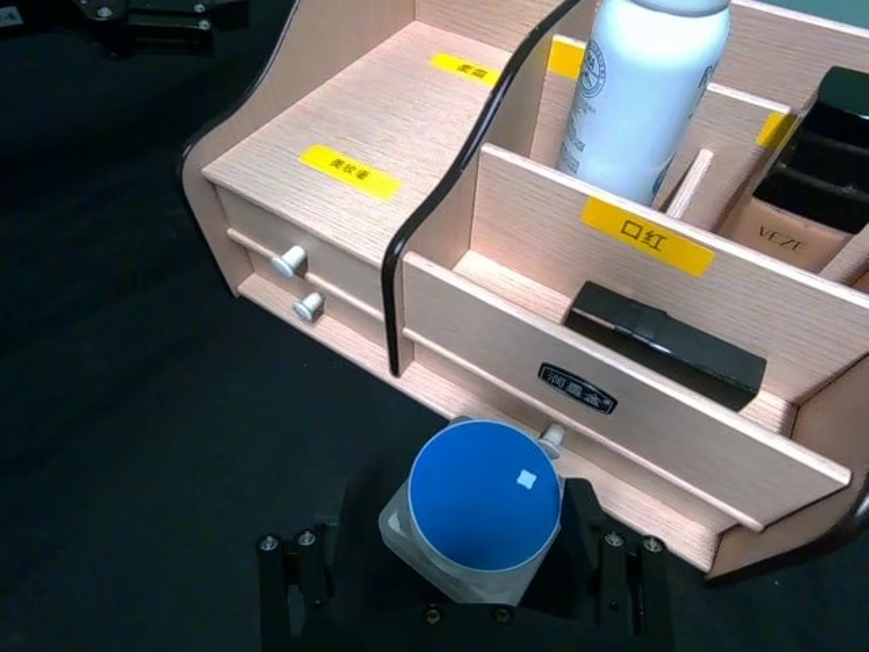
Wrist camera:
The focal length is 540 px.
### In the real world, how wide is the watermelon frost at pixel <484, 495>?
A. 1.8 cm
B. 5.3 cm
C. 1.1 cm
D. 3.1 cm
B

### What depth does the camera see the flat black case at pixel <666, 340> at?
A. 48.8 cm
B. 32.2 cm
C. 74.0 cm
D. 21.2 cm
D

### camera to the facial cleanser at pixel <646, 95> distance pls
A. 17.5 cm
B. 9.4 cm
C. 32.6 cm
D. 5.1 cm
A

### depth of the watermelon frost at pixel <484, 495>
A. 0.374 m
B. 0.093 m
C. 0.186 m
C

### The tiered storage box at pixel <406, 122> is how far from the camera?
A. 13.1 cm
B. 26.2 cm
B

